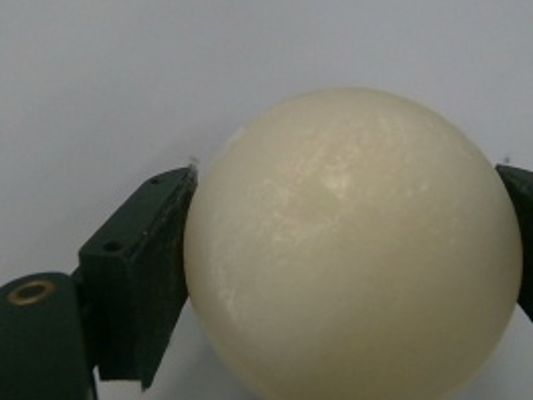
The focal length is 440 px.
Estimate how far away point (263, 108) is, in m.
0.148
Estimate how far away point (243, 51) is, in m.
0.155
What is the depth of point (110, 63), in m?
0.152
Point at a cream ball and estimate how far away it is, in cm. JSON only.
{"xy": [354, 243], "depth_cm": 7.2}
